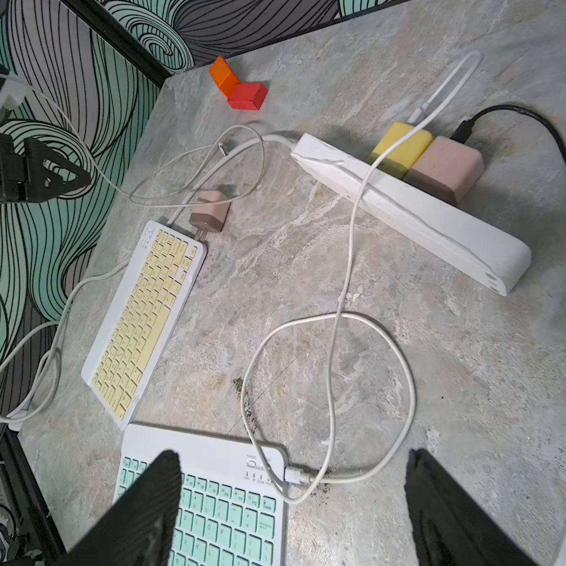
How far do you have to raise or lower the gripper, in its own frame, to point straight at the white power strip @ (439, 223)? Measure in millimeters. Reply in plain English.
The up/down offset of the white power strip @ (439, 223) from the tool axis, in the gripper frame, is 25 millimeters up.

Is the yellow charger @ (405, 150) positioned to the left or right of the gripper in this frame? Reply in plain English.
To reach the yellow charger @ (405, 150), the hand has to go right.

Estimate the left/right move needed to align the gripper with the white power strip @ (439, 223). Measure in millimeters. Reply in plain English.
In the left-right direction, the white power strip @ (439, 223) is displaced from the claw by 100 millimeters right.

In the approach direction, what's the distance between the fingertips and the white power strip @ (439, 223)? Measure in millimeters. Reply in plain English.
To be level with the white power strip @ (439, 223), the gripper must still advance 147 millimeters.

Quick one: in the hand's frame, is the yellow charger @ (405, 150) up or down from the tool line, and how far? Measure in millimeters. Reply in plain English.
The up/down offset of the yellow charger @ (405, 150) from the tool axis, in the tool frame, is 61 millimeters up.

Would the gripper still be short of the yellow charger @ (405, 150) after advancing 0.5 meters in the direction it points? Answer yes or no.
No.

